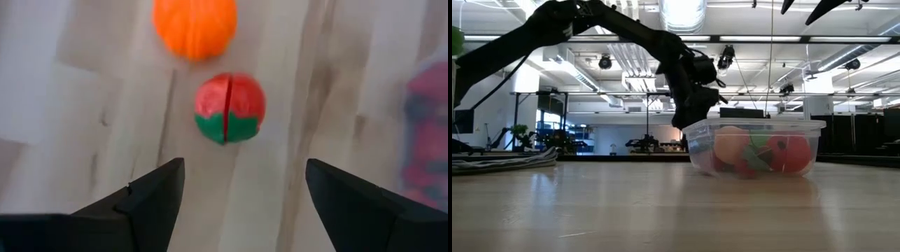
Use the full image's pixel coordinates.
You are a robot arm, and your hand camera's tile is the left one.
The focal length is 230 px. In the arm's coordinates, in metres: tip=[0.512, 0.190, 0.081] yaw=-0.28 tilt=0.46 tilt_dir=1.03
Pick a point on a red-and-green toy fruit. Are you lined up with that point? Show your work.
Red-and-green toy fruit: at (230, 108)
Going straight down, the gripper lands at: (230, 161)
Gap right in the picture ≈ -0.007 m
Gap up in the picture ≈ 0.031 m
Picture right, in the arm's axes = (cos(yaw), sin(yaw)) = (cos(-0.28), sin(-0.28)) = (0.961, -0.276)
Picture up, in the arm's axes = (-sin(yaw), cos(yaw)) = (0.276, 0.961)
Move = gap right * picture right + gap up * picture up = -0.007 * (0.961, -0.276) + 0.031 * (0.276, 0.961) = (0.002, 0.032) m
Goal = tip + move = (0.512, 0.190) + (0.002, 0.032) = (0.514, 0.222) m
Distance to move = sqrt(0.002^2 + 0.032^2) = 0.032 m
Lined up (within 0.02 m)? 0.032 >= 0.02, so no
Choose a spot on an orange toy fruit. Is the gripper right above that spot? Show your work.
Orange toy fruit: at (195, 26)
Going straight down, the gripper lands at: (230, 161)
Gap right in the picture ≈ -0.027 m
Gap up in the picture ≈ 0.078 m
Picture right, in the arm's axes = (cos(yaw), sin(yaw)) = (cos(-0.28), sin(-0.28)) = (0.961, -0.276)
Picture up, in the arm's axes = (-sin(yaw), cos(yaw)) = (0.276, 0.961)
Move = gap right * picture right + gap up * picture up = -0.027 * (0.961, -0.276) + 0.078 * (0.276, 0.961) = (-0.004, 0.082) m
Goal = tip + move = (0.512, 0.190) + (-0.004, 0.082) = (0.508, 0.272) m
Distance to move = sqrt((-0.004)^2 + 0.082^2) = 0.082 m
Lined up (within 0.02 m)? 0.082 >= 0.02, so no
